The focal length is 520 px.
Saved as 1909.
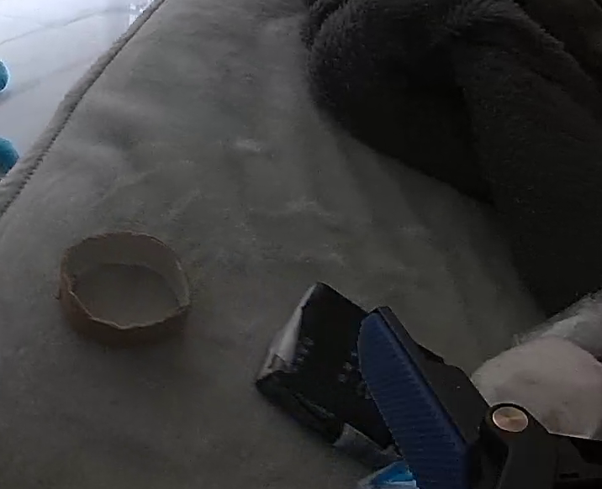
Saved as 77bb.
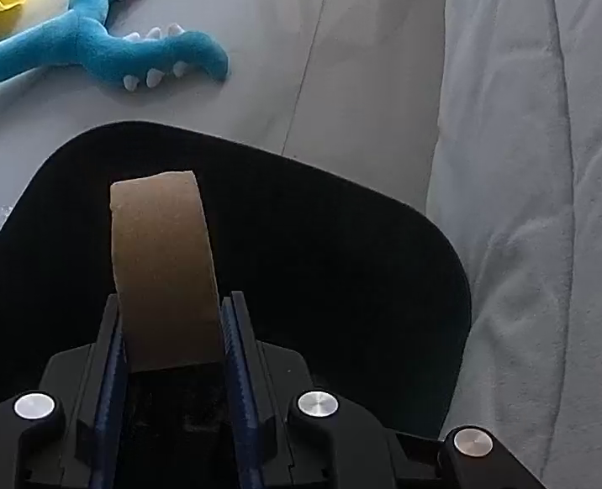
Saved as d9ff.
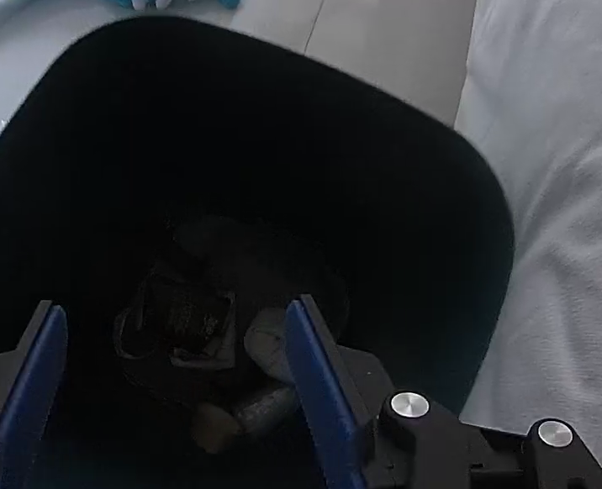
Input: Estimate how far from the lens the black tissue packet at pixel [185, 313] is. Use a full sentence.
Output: The black tissue packet at pixel [185, 313] appears at a camera distance of 43.3 cm.
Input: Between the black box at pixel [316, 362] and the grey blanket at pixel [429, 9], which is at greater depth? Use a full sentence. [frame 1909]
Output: Seen from the camera, of the black box at pixel [316, 362] and the grey blanket at pixel [429, 9] the further one is the grey blanket.
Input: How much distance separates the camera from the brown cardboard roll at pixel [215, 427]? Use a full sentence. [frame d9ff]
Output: The brown cardboard roll at pixel [215, 427] sits 41.4 cm from the camera.
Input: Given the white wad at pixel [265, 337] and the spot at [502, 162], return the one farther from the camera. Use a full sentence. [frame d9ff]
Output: Of the two, the white wad at pixel [265, 337] and the spot at [502, 162], the farther is the white wad at pixel [265, 337].
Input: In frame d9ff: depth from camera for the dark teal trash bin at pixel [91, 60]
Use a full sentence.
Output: The dark teal trash bin at pixel [91, 60] sits 20.8 cm from the camera.
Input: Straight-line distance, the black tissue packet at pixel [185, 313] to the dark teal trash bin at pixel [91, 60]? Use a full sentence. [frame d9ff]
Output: The segment joining the black tissue packet at pixel [185, 313] and the dark teal trash bin at pixel [91, 60] has a length of 26.6 cm.
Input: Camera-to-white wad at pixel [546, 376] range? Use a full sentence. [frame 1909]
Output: Measured from the camera, the white wad at pixel [546, 376] is 19.9 cm away.
